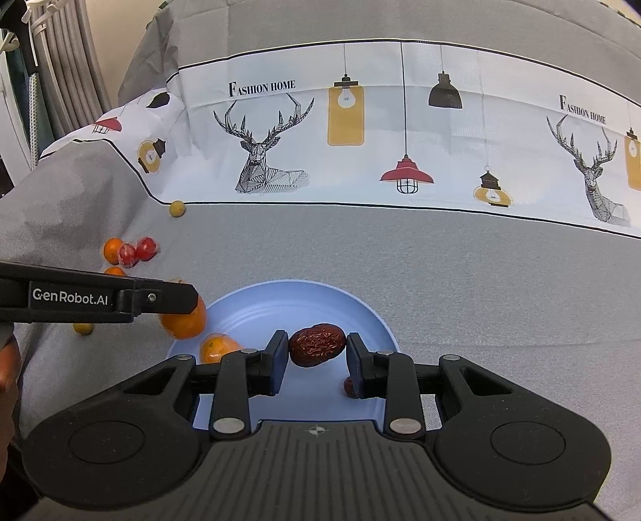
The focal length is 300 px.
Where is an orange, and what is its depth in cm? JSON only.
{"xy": [110, 250], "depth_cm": 35.2}
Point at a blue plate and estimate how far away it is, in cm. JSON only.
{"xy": [250, 314], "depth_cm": 27.8}
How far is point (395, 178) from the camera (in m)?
0.422
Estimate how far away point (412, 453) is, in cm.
4.8
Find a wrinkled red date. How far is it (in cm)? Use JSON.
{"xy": [312, 346], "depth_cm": 14.0}
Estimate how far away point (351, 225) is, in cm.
37.4
